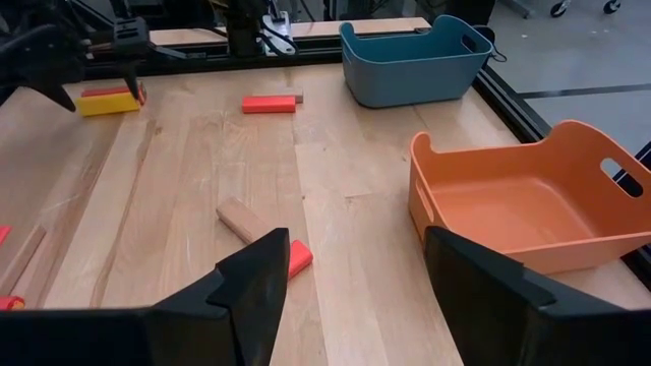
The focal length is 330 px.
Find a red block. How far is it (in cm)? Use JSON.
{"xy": [256, 105], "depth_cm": 46.4}
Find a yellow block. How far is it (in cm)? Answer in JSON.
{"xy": [114, 103], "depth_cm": 45.4}
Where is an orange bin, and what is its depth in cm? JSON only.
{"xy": [527, 197], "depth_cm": 36.4}
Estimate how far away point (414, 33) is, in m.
0.654
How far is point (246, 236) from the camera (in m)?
0.318
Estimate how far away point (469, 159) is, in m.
0.352
